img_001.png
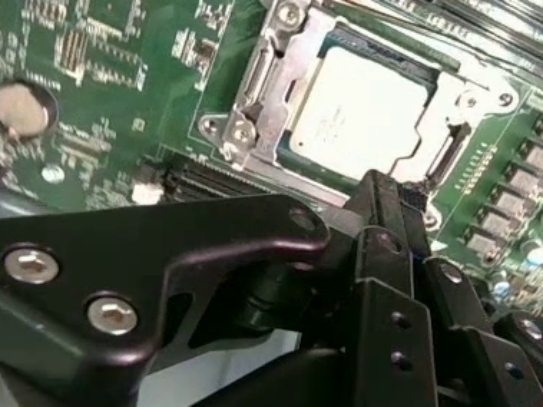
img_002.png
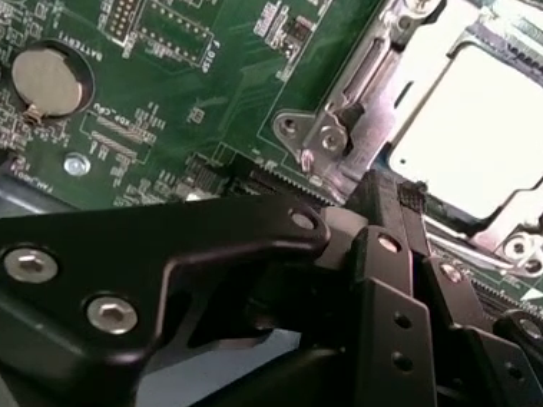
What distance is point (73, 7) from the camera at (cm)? Approximately 17 centimetres
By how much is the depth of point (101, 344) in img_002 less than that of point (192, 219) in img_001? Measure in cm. 3 centimetres
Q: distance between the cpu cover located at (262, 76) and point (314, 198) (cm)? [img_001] Approximately 5 centimetres
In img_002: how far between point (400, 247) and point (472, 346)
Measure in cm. Approximately 3 centimetres
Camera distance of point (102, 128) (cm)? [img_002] Approximately 18 centimetres
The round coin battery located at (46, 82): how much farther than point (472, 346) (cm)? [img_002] Approximately 8 centimetres
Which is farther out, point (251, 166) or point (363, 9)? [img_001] Point (251, 166)
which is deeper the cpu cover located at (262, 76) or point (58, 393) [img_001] The cpu cover located at (262, 76)
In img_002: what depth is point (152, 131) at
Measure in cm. Approximately 18 centimetres
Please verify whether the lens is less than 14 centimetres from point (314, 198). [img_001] No
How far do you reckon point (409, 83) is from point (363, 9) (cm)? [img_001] Approximately 3 centimetres
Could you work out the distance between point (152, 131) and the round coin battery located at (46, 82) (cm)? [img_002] Approximately 3 centimetres
